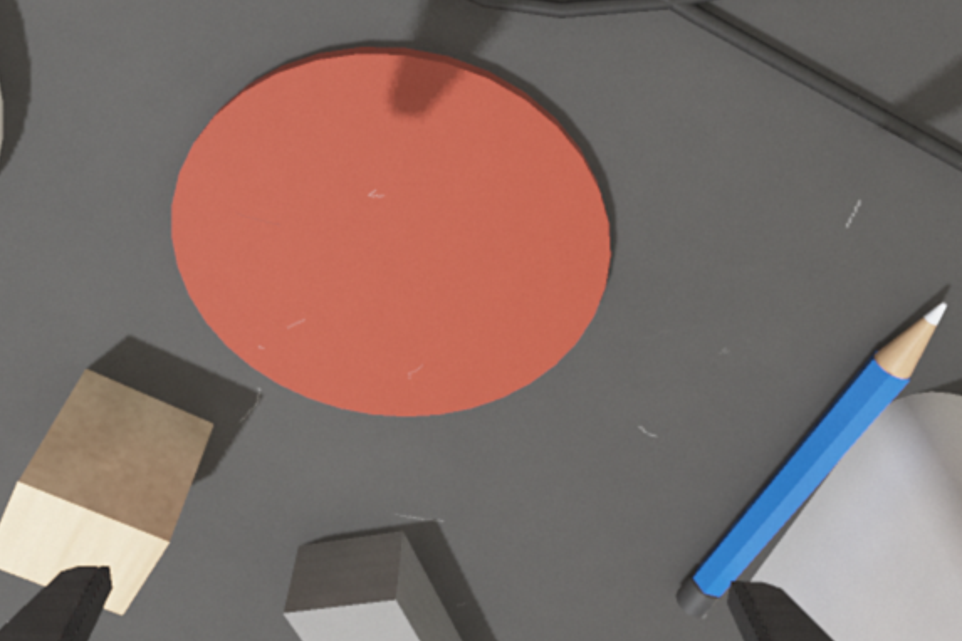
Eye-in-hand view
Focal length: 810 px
How much do the fingers need to go left or right to get in line with the pencil in millimeters? Reply in plain English.
Answer: Probably 100 millimeters to the right.
If the hand keeps moving straight where it points, how far until the fingertips are level with the block at [101, 489] in millimeters? Reply in plain English.
Answer: Still 74 millimeters.
What's the approach distance from the fingertips to the coaster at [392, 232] in millimeters? Reply in plain English.
Answer: Approx. 82 millimeters.
Give the distance from the end effector fingertips to the block at [370, 608]. Use millimeters. Reply in plain English.
Answer: I estimate 134 millimeters.
